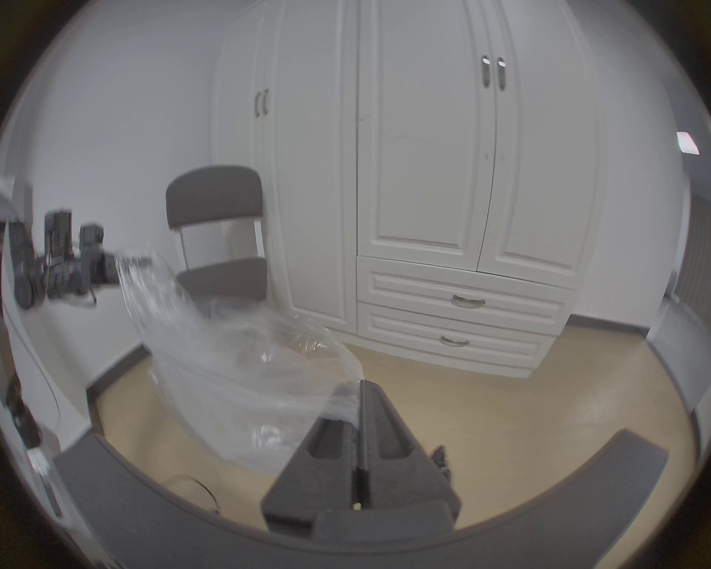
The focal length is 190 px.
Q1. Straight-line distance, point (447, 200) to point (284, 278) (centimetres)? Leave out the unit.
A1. 72.6

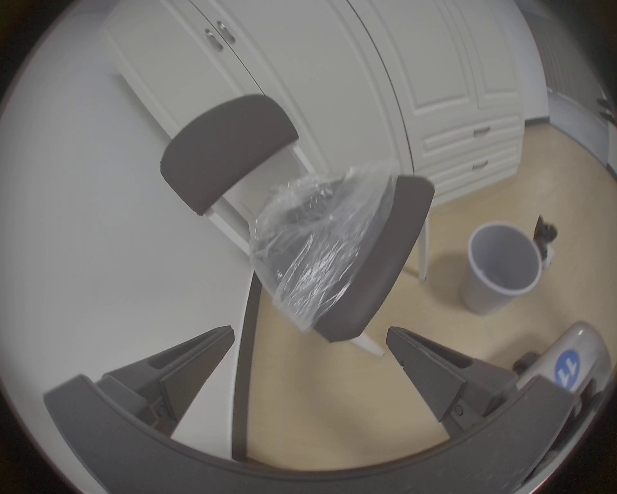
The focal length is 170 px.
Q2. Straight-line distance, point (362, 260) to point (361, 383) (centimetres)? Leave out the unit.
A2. 50.6

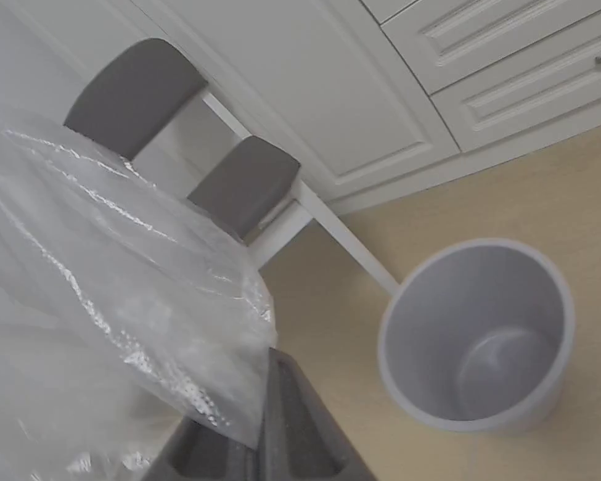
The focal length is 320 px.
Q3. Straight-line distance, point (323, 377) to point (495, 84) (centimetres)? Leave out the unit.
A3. 72.1

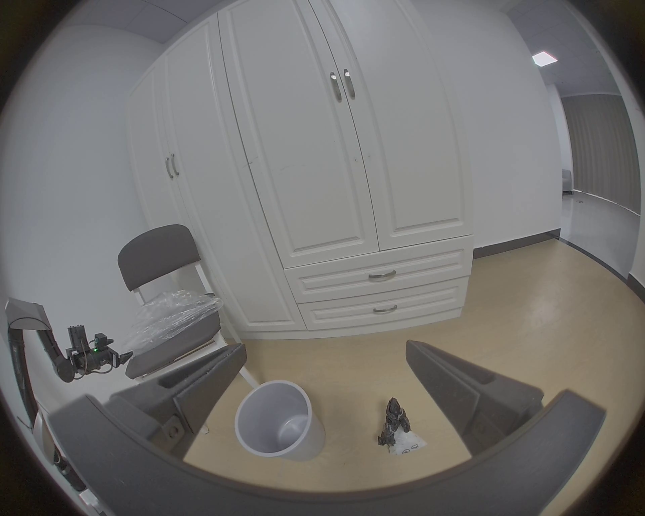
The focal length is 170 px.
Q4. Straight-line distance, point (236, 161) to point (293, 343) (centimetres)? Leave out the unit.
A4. 91.8

